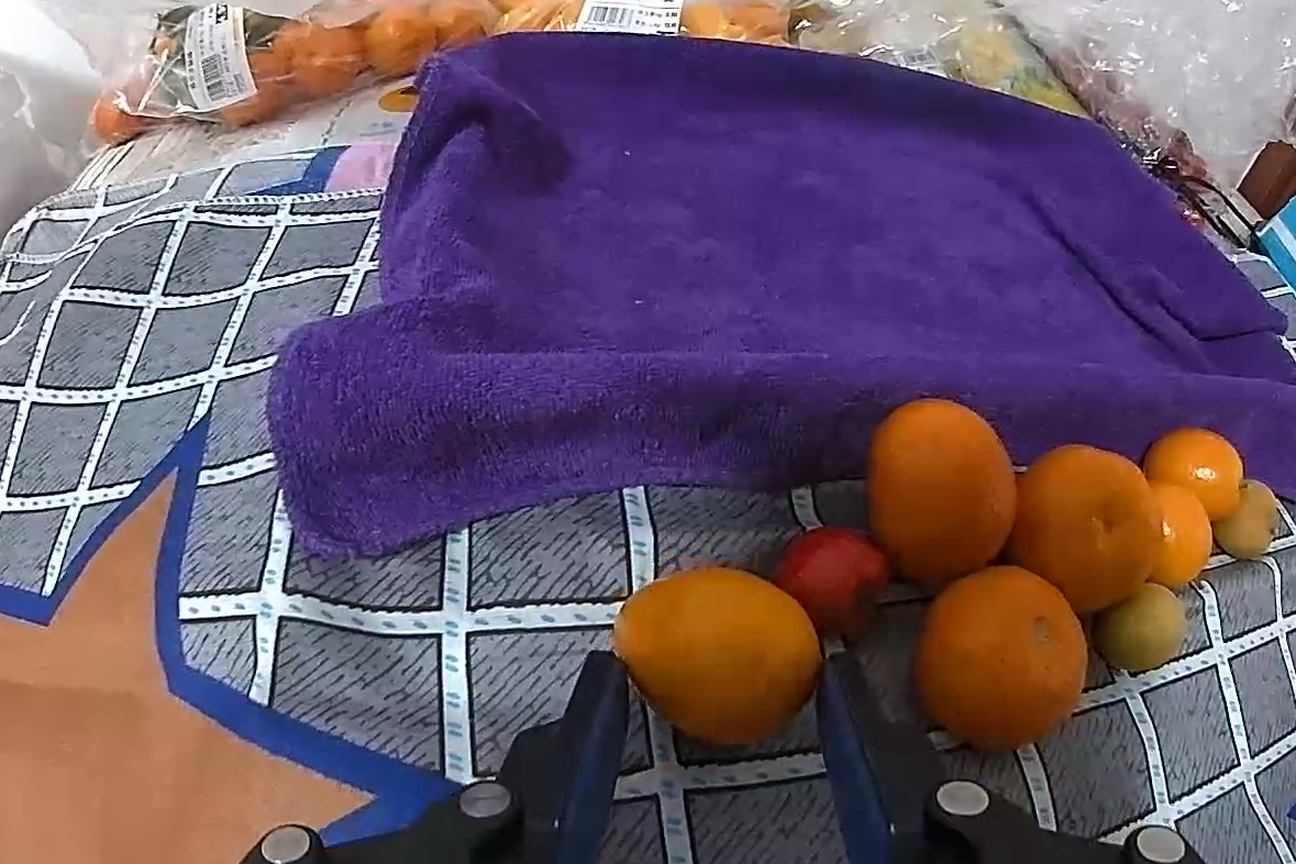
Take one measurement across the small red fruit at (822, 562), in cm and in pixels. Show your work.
Physical span: about 2.2 cm
Endpoints: (797, 535), (868, 611)
Span in the image = sqrt((868 - 797)^2 + (611 - 535)^2) = 104 px
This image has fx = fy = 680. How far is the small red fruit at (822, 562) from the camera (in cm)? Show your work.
Depth = focal length * physical span / span in the image = 680 * 2.2 / 104 = 14.4 cm
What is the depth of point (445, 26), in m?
0.280
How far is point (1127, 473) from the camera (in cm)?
15.0
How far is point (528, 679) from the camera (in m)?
0.132
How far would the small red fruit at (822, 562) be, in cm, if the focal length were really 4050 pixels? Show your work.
Depth = focal length * physical span / span in the image = 4050 * 2.2 / 104 = 85.7 cm
